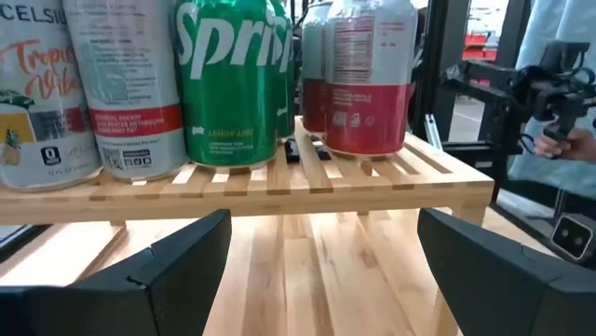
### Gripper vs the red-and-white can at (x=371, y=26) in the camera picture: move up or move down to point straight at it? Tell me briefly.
Up, in the camera frame.

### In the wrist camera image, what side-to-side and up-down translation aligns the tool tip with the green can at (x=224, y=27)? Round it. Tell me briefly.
5 cm left and 7 cm up, roughly.

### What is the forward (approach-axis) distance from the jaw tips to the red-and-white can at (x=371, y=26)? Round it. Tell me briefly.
Around 13 cm forward.

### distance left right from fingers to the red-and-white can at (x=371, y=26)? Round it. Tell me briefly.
Close to 4 cm right.

